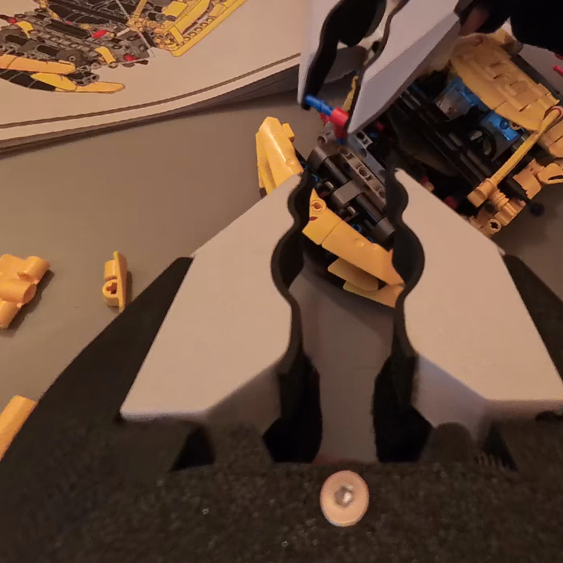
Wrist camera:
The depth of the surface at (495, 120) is 7.9 in.
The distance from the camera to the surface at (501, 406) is 2.5 in.
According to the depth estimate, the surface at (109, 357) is 3.2 in from the camera.
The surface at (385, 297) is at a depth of 7.3 in.
